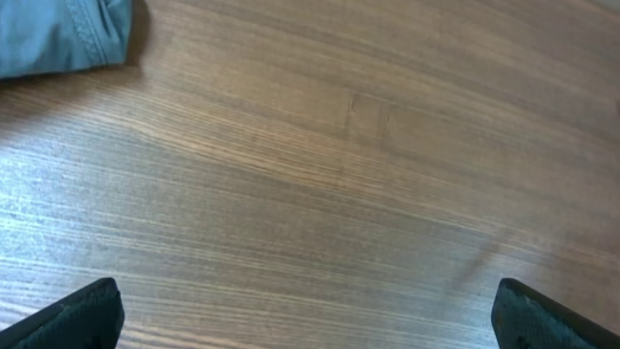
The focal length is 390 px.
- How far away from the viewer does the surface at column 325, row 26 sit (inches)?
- It's about 14.3 in away.
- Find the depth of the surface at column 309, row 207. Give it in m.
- 0.297 m or so.
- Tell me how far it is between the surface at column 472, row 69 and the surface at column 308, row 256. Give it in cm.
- roughly 27.3 cm
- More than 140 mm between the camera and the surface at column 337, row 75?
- Yes
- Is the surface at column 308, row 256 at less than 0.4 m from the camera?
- Yes
